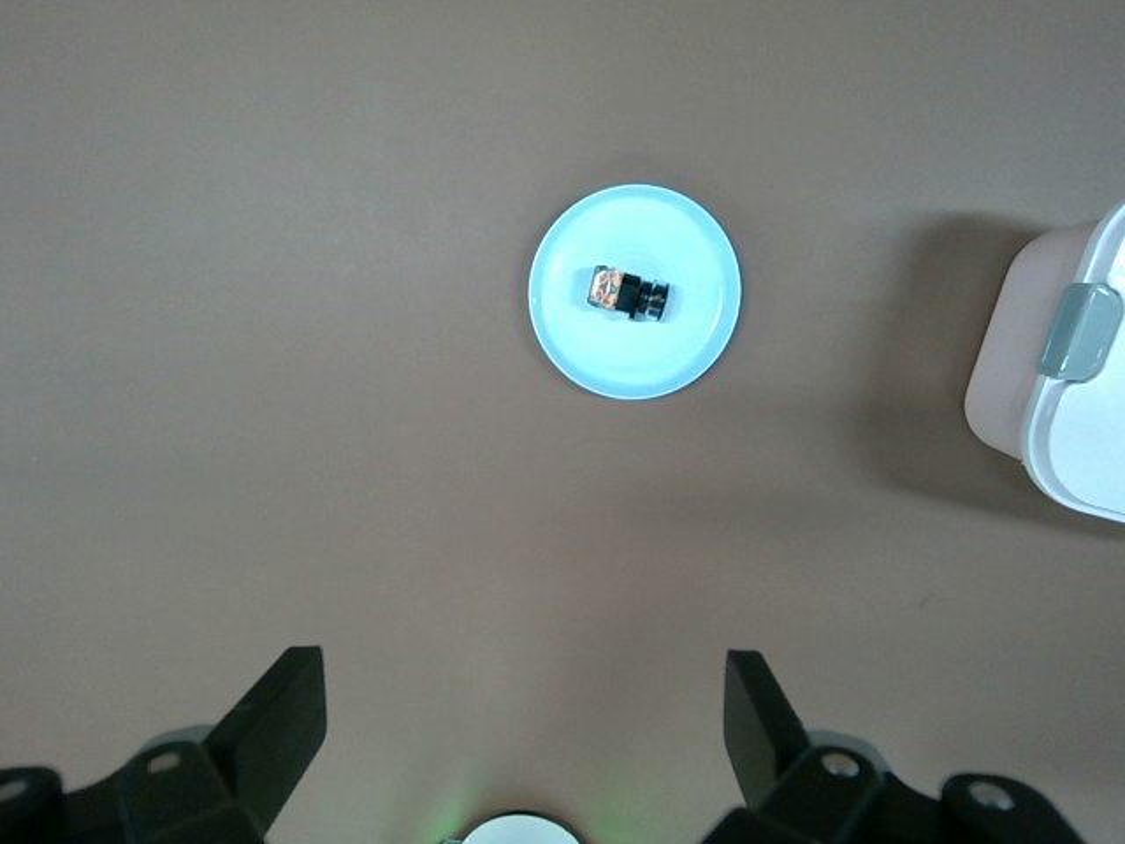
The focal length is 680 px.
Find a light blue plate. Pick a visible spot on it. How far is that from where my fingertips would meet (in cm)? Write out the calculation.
Where the fingertips would meet: pixel (525, 687), depth ≈ 16.4 cm
Light blue plate: pixel (642, 229), depth ≈ 59.8 cm
Ahead = object depth - fingertip depth = 59.8 - 16.4 = 43.4 cm
Right of the fingertips ≈ 7.6 cm
Down from the fingertips ≈ -23.8 cm
Distance = √(ahead² + right² + down²) = √(43.4² + 7.6² + (-23.8)²) = 50.1 cm
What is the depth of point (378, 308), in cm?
62.6
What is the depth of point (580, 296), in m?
0.61
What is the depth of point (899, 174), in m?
0.59
